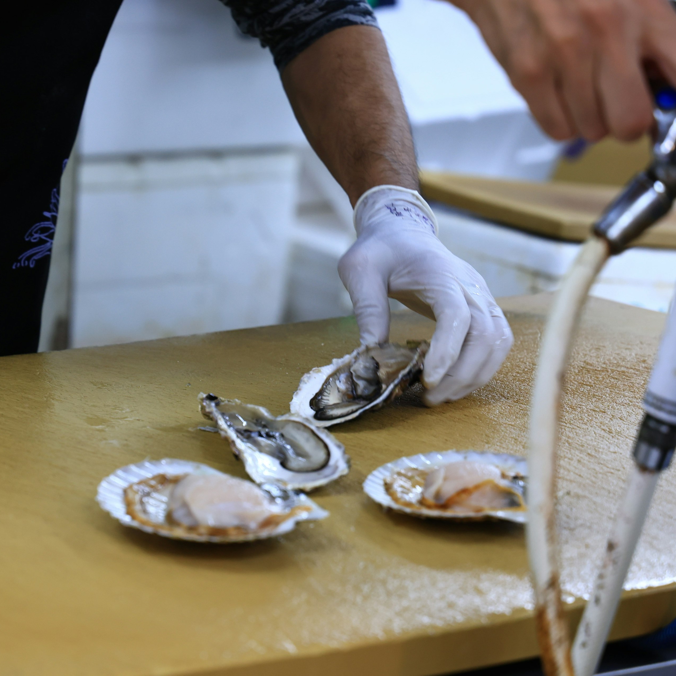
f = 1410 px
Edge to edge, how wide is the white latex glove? 80 millimetres, roughly.
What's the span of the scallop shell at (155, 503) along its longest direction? 112 millimetres or so.
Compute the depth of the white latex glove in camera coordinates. Somewhere near 880 millimetres.
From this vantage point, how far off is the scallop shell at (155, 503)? Close to 683 millimetres.
